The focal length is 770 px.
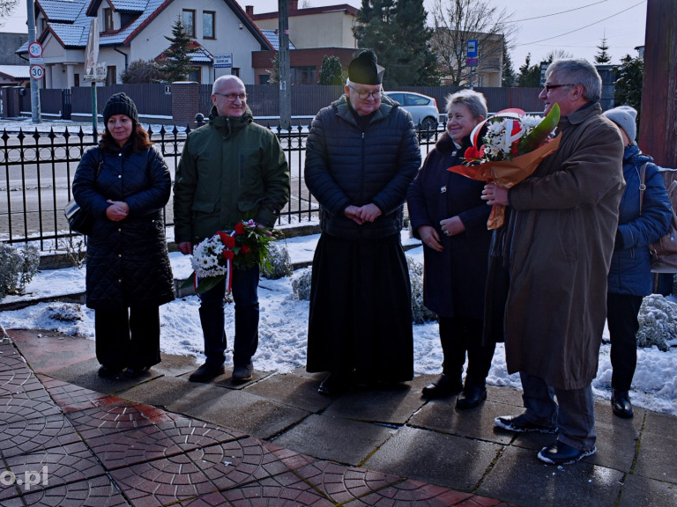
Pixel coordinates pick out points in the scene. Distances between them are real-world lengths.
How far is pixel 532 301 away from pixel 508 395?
1082 mm

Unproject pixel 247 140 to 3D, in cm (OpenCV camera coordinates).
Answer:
(-55, -68, 460)

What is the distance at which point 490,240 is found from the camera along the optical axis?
13.8 feet

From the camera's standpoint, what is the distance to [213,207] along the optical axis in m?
4.62

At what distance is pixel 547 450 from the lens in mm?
3608

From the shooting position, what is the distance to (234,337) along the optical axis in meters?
5.41

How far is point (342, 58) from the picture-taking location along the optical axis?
46.8m

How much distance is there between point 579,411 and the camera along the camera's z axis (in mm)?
3593

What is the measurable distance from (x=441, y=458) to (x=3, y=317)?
3677 mm

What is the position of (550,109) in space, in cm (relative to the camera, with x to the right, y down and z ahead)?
(96, -66, 352)

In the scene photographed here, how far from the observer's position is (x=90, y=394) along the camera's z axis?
4397mm

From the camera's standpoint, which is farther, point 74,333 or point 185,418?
point 74,333

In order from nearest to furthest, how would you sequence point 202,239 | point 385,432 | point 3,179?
point 385,432, point 202,239, point 3,179

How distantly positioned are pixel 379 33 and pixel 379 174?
40133 millimetres

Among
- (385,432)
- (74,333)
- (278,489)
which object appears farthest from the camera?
(74,333)

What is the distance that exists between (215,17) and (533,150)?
44.5 metres

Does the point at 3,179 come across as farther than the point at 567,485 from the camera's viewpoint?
Yes

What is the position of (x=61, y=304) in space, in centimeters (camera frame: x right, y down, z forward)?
(-211, 39, 579)

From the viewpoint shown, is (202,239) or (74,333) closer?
(202,239)

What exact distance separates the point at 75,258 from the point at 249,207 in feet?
9.69

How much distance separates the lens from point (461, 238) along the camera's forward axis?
4.22 metres

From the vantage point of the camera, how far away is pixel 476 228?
13.7 feet

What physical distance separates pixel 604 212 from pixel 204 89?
29616mm
